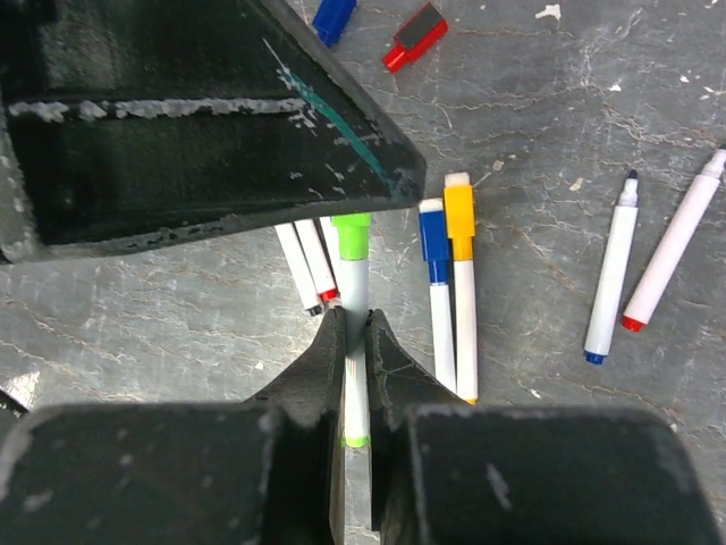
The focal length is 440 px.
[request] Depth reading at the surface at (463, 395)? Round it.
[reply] 22 centimeters.
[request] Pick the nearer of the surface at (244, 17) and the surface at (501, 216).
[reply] The surface at (244, 17).
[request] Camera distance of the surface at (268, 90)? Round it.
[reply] 8 centimeters.
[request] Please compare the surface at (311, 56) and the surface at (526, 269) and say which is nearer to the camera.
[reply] The surface at (311, 56).
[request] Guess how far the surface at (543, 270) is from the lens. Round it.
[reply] 21 centimeters.
